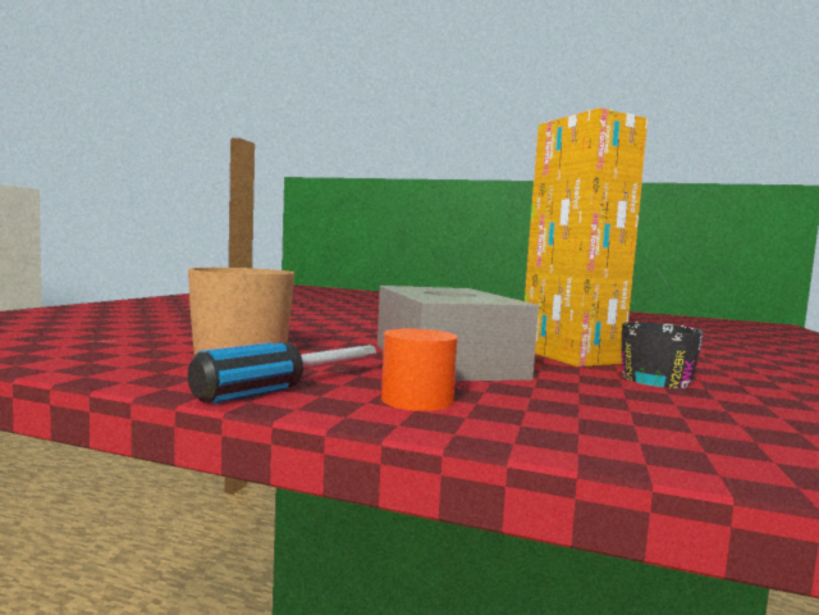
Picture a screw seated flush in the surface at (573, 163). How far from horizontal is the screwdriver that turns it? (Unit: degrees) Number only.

0

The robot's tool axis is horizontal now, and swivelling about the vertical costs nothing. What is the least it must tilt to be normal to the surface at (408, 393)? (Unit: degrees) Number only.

0

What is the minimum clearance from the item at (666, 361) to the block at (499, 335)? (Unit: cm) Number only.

6.5

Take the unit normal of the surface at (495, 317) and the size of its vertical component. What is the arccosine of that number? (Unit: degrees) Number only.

90

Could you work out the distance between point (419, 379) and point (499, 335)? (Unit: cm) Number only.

8.9

